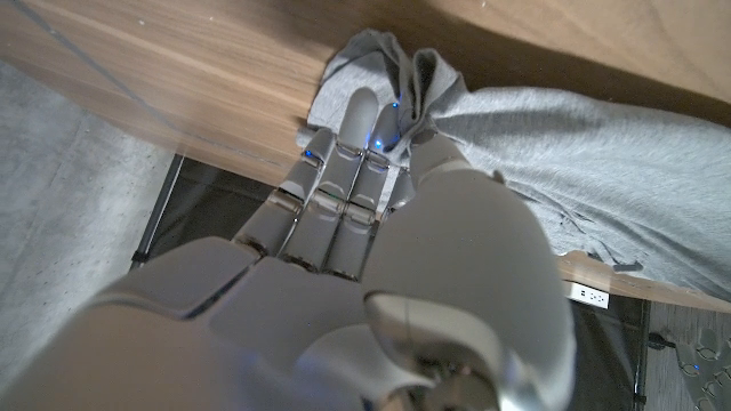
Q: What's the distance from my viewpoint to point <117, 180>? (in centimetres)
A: 64.0
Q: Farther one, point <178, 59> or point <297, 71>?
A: point <178, 59>
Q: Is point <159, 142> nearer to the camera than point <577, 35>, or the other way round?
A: point <577, 35>
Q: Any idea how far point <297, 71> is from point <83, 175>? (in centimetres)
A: 66.4
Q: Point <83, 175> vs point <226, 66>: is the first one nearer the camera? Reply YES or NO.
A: NO
